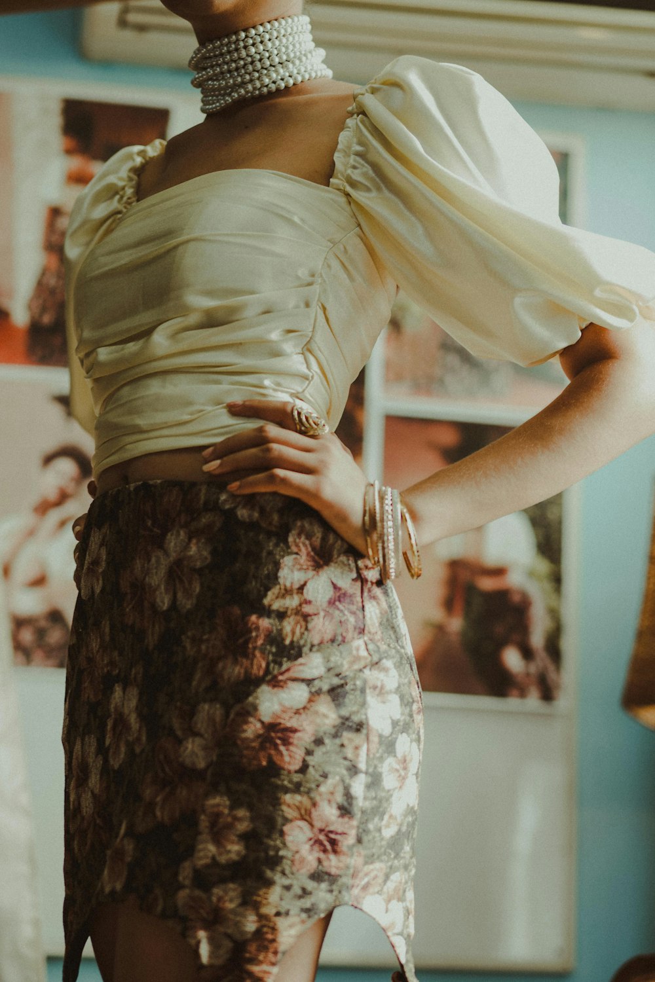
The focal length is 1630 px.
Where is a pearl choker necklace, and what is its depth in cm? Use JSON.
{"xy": [257, 62], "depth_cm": 138.0}
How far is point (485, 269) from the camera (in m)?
1.263
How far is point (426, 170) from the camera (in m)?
1.267
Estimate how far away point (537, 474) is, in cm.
126.0
